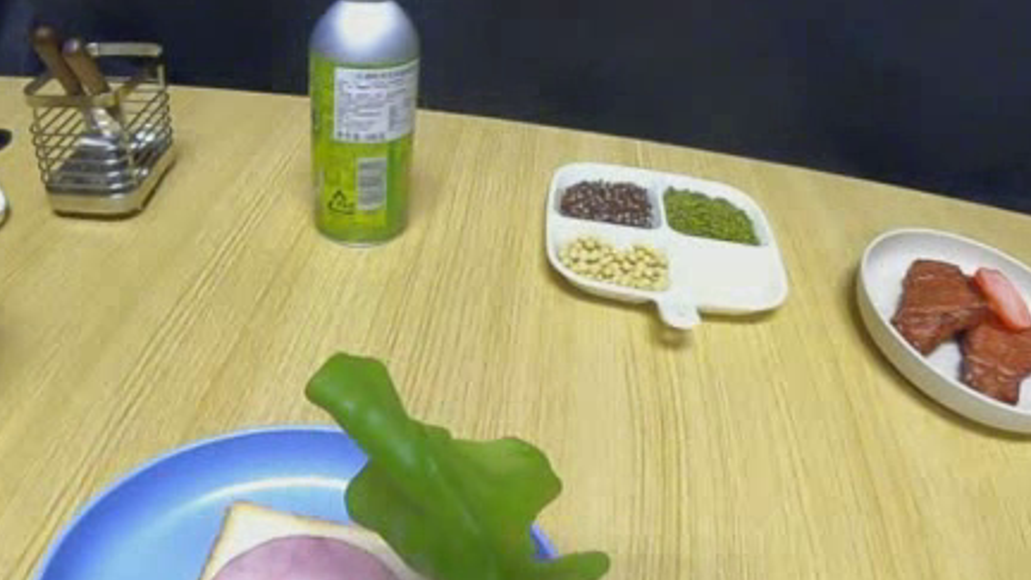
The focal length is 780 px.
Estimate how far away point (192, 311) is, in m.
0.422
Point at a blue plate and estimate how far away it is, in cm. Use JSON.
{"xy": [118, 569], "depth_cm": 25.8}
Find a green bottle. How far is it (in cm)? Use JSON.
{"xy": [361, 32], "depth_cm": 40.6}
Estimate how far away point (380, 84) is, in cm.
42.2
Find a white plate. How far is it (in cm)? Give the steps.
Pixel: (721, 275)
Endpoints: (545, 230), (783, 268)
Apparent size = √((783 - 545)² + (268 - 230)²) = 241 px
Real size ≈ 16.2 cm
Depth = focal length · real size / apparent size = 780 · 16.2 / 241 = 52.4 cm
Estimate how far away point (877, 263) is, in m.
0.505
